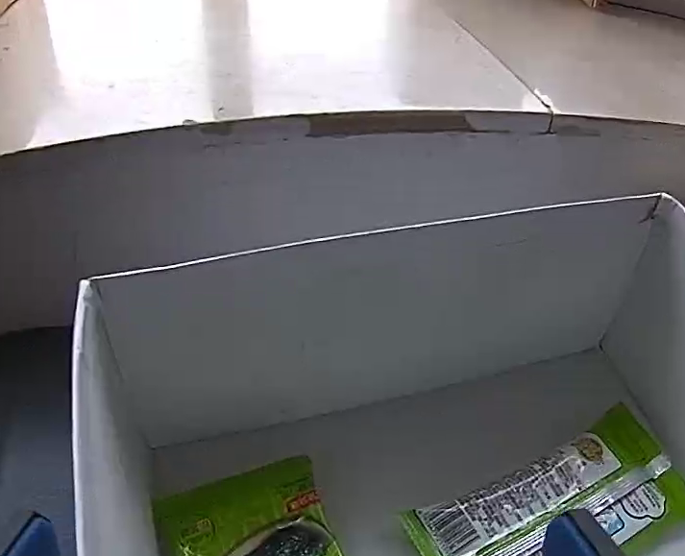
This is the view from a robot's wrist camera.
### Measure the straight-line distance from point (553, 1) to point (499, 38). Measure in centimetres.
18.8 centimeters

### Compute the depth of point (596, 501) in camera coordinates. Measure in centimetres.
25.7 centimeters

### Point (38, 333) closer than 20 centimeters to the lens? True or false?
false

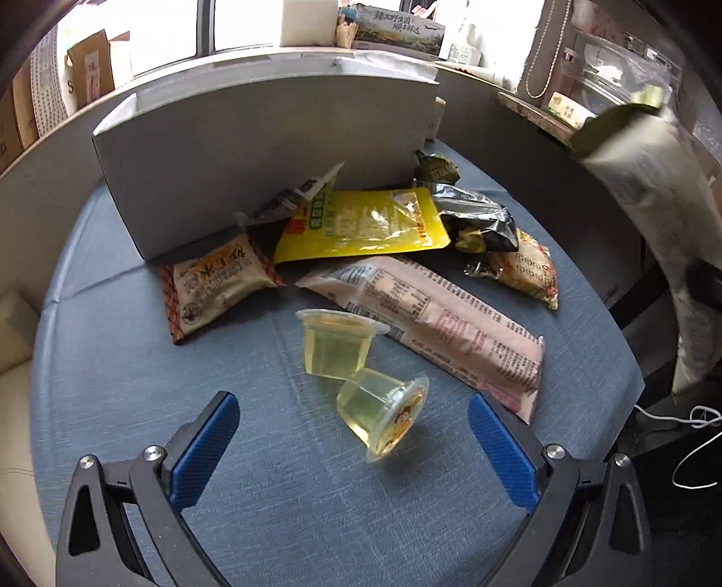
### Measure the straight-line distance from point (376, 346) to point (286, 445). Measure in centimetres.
7.8 centimeters

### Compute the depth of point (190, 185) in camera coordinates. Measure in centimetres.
16.0 centimeters

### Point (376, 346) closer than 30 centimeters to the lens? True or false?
true

